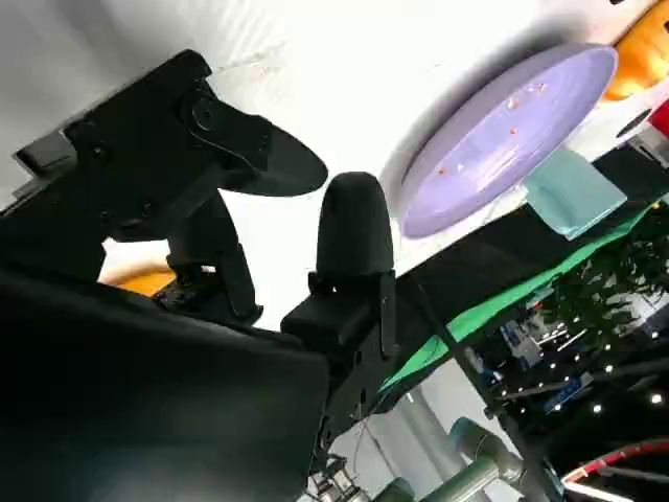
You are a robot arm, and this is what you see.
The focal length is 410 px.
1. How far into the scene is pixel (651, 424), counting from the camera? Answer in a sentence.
The depth of pixel (651, 424) is 4.290 metres.
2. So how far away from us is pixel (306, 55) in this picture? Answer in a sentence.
The camera sees pixel (306, 55) at a depth of 0.168 metres.
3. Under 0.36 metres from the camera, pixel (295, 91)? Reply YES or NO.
YES
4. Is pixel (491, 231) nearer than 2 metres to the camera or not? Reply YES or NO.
YES
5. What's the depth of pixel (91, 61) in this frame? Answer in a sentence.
Seen from the camera, pixel (91, 61) lies at a depth of 0.124 metres.
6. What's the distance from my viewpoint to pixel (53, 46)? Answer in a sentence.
Pixel (53, 46) sits 0.116 metres from the camera.
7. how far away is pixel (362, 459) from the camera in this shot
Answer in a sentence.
From the lens, pixel (362, 459) is about 1.754 metres away.
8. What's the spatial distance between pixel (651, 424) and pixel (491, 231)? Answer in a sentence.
Between pixel (651, 424) and pixel (491, 231), the distance is 4.828 metres.
